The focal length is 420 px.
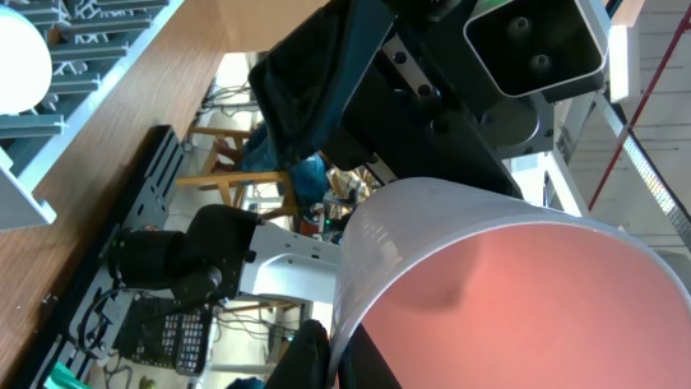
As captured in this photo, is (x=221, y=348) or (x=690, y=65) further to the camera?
(x=690, y=65)

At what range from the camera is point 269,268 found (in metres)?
0.41

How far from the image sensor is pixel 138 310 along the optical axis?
180.5cm

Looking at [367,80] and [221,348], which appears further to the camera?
[221,348]

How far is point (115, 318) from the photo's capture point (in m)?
0.41

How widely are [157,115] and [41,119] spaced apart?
0.31 meters

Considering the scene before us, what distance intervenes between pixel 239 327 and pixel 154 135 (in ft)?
7.77

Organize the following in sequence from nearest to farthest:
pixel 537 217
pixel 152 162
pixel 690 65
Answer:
pixel 537 217, pixel 152 162, pixel 690 65

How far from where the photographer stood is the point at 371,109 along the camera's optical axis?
20.1 cm

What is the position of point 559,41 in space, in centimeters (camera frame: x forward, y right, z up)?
(16.1, 8.1, 5.8)

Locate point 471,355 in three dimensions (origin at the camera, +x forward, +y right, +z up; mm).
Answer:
(136, 40, -52)

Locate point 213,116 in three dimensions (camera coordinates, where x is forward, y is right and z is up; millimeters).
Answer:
(2725, -883, 519)

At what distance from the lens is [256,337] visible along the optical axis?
2946 mm

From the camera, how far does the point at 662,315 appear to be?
0.319ft

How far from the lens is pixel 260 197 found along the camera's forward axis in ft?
7.29

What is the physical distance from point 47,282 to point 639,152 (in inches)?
156.07

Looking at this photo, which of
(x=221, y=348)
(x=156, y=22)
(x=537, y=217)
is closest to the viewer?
(x=537, y=217)

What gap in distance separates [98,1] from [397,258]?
47.5 cm

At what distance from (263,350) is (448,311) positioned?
315.8cm

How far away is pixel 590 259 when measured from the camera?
4.24 inches

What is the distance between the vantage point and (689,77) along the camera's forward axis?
3191mm

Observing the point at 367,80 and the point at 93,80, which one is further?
the point at 93,80

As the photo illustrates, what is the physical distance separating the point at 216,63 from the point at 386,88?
659mm
